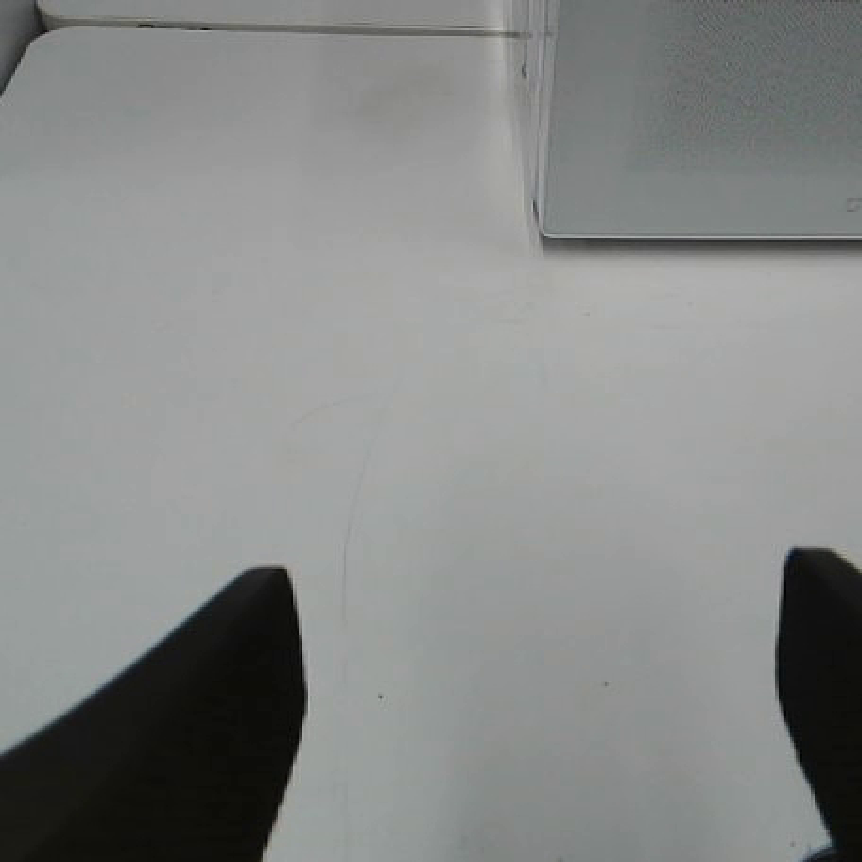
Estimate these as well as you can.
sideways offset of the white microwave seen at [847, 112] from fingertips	159 mm to the right
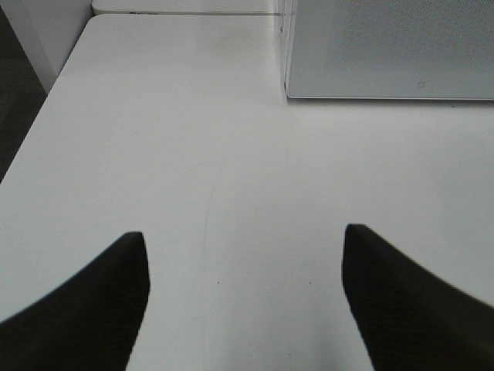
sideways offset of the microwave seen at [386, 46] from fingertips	172 mm to the right
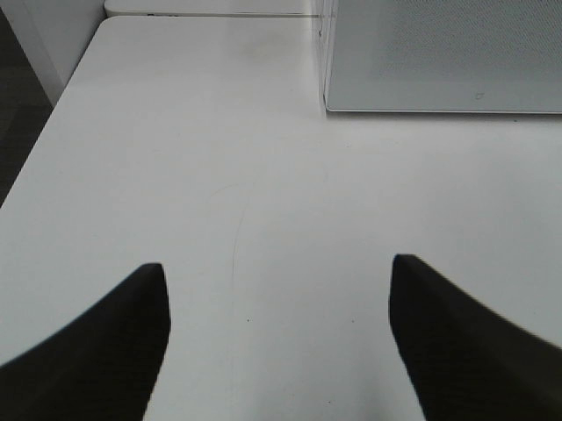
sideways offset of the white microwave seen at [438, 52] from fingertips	171 mm to the right
